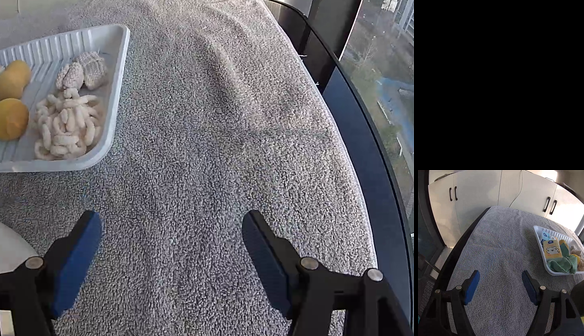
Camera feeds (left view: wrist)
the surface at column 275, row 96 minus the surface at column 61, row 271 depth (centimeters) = 16.5
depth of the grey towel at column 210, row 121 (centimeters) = 20.9
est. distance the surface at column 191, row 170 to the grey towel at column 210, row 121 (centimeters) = 5.2
